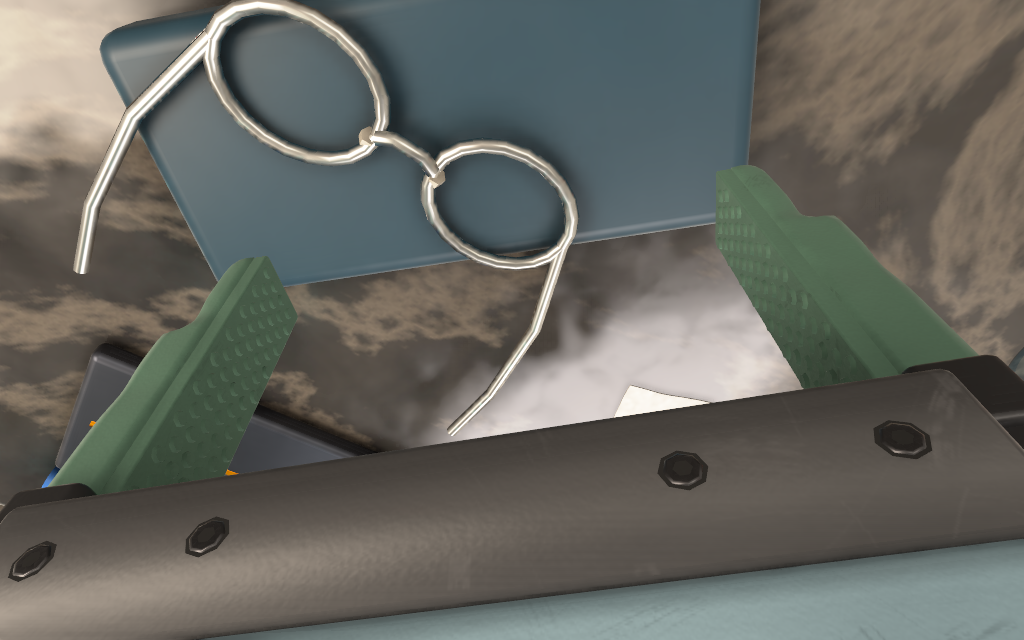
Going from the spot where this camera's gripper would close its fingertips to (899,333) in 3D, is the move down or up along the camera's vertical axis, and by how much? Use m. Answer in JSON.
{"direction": "down", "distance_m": 0.020}

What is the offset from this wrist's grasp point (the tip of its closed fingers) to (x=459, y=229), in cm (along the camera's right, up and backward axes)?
(-1.4, 1.4, -6.1)

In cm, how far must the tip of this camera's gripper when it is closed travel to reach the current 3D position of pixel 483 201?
6.0

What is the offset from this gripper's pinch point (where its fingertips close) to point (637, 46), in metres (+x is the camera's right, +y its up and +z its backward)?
(0.043, 0.064, -0.027)

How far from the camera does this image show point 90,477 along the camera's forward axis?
94mm

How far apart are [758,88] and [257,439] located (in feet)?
0.88

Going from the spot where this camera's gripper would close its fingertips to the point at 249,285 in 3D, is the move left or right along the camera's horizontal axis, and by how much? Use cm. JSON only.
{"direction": "left", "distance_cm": 5.6}

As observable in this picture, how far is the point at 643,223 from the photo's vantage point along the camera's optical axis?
213mm

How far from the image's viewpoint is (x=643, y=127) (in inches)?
7.60

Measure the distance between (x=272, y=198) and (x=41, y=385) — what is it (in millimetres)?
182

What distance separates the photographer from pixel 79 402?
0.917 ft

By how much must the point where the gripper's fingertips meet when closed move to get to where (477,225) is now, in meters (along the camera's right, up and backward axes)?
(-0.007, 0.015, -0.061)

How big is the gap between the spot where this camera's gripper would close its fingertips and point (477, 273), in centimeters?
10.5

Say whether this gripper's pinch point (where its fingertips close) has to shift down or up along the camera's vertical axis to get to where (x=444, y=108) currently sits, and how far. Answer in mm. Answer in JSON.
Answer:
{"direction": "up", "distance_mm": 48}

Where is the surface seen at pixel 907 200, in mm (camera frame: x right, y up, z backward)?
(159, 48, -240)

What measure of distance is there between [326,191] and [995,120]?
245 millimetres

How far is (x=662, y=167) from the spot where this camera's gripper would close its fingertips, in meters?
0.08

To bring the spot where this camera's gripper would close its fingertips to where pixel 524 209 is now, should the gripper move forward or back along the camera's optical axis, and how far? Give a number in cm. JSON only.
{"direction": "forward", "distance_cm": 5.7}

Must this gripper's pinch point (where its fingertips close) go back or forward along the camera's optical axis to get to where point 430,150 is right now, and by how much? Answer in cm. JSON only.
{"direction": "forward", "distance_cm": 4.4}

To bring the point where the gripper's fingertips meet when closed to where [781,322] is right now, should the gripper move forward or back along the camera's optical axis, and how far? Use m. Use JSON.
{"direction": "back", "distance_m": 0.038}
